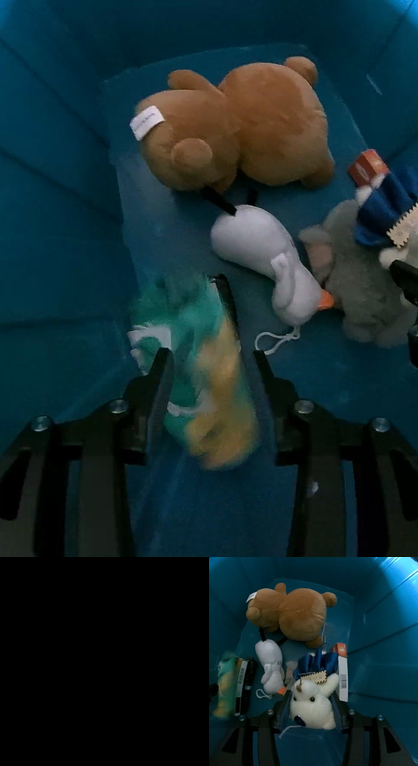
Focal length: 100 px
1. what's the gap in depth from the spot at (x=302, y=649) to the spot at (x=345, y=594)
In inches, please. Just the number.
1.9
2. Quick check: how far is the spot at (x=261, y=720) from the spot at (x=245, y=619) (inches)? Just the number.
10.5
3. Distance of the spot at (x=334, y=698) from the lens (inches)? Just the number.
3.8
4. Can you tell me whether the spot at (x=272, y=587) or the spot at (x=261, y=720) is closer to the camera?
spot at (x=261, y=720)
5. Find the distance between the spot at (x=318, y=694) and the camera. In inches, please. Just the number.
3.7
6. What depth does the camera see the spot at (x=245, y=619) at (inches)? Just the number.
8.2
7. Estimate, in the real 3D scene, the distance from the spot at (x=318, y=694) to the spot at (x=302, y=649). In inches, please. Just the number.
5.5
